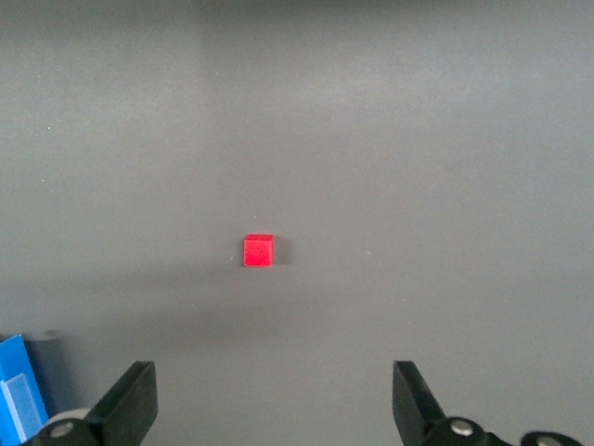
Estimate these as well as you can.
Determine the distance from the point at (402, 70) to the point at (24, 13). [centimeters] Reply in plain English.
The point at (402, 70) and the point at (24, 13) are 47.8 cm apart.

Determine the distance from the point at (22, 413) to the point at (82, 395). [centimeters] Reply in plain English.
The point at (22, 413) and the point at (82, 395) are 8.2 cm apart.

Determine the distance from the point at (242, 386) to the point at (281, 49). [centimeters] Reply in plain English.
The point at (242, 386) and the point at (281, 49) are 47.7 cm apart.

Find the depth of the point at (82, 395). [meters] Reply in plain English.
The camera sees the point at (82, 395) at a depth of 0.600 m.

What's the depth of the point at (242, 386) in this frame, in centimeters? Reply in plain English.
The point at (242, 386) sits 60.0 cm from the camera.

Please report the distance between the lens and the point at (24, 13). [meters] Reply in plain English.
The point at (24, 13) lies at roughly 0.501 m from the camera.

